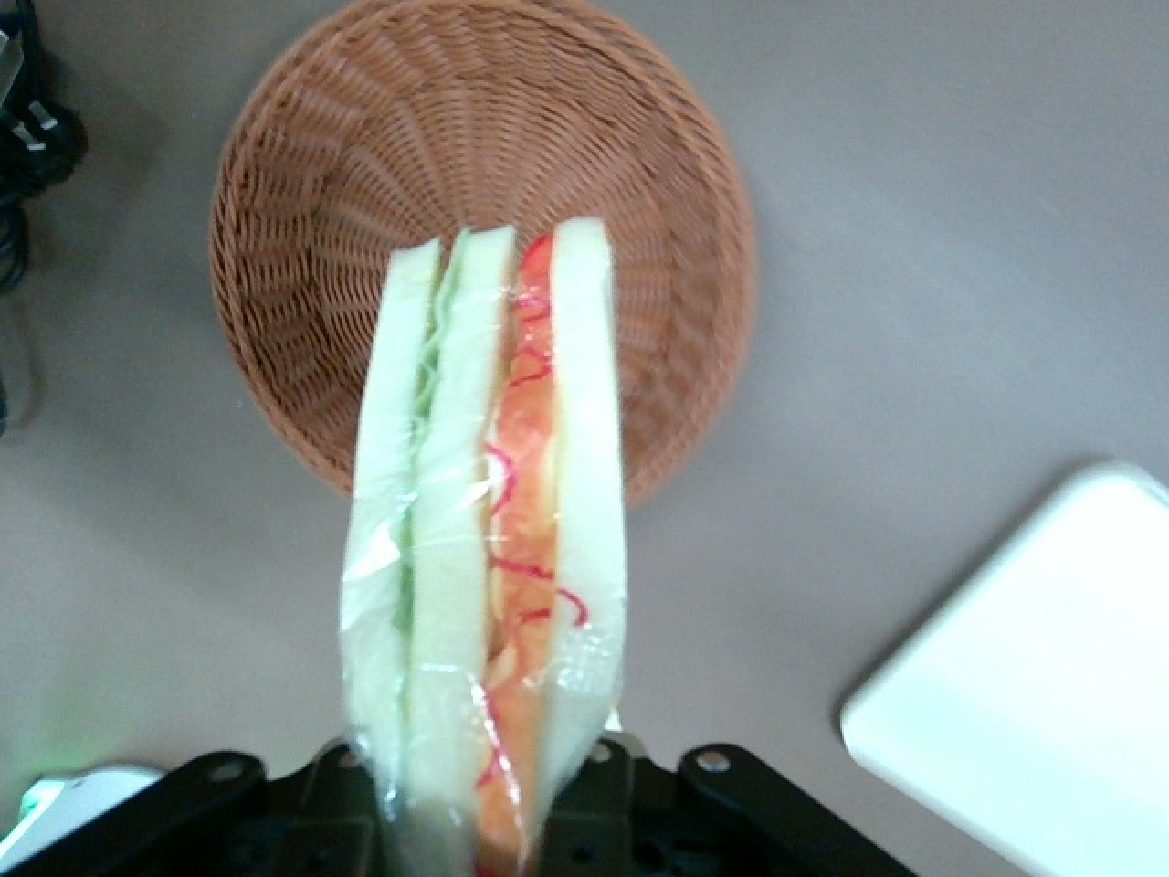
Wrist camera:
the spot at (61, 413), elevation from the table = 0 millimeters
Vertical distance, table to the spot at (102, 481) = 0 millimeters
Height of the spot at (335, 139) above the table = 19 millimeters
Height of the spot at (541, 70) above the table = 22 millimeters
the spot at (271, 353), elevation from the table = 37 millimeters
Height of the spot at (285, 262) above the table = 22 millimeters
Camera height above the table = 433 millimeters
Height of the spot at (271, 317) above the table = 31 millimeters
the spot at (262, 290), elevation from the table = 34 millimeters
